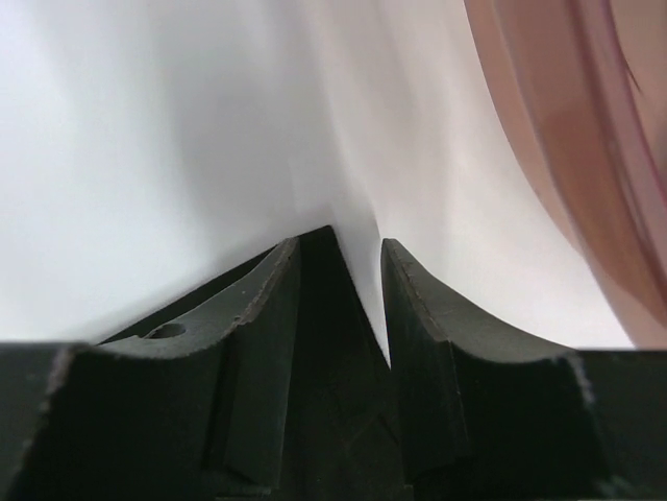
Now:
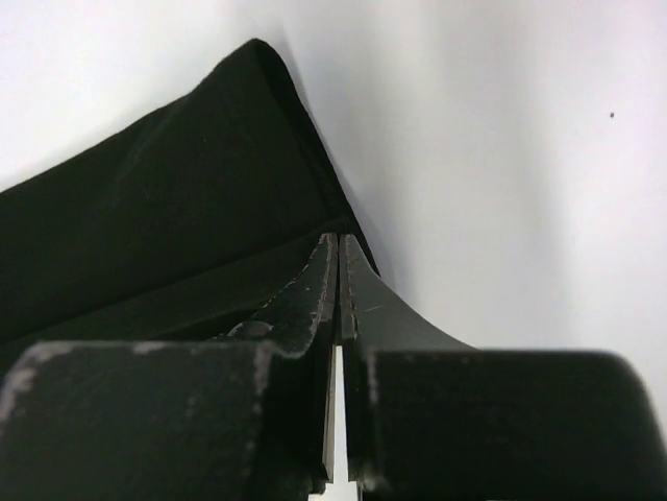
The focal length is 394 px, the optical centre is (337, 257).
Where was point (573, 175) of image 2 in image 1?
out of view
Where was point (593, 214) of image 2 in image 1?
out of view
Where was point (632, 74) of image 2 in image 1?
out of view
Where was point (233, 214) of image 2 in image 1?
out of view
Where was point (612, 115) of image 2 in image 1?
out of view
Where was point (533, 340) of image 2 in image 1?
out of view
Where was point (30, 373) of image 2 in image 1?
on the gripper
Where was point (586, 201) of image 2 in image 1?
out of view
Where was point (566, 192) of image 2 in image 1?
out of view
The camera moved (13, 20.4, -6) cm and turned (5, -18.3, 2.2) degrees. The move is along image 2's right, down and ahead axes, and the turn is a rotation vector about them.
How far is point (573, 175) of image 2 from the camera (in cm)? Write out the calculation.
In image 1: out of view, so can't triangulate
Depth by eye ≈ 19.5 cm
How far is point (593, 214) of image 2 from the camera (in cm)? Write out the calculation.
In image 1: out of view, so can't triangulate
Depth by eye ≈ 19.3 cm
